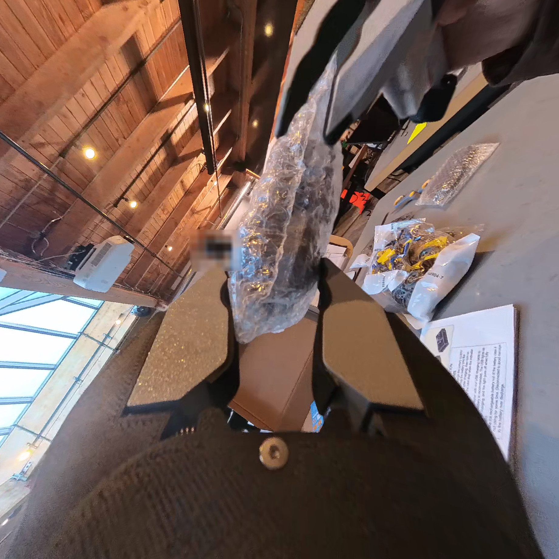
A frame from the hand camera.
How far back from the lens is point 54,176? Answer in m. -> Roughly 2.204m.
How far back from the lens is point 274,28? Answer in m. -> Roughly 3.943m.
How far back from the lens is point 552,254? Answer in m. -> Roughly 0.283m.
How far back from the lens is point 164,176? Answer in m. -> Roughly 4.689m.
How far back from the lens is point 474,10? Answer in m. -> Roughly 0.155m.
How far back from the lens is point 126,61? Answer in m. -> Roughly 2.797m.
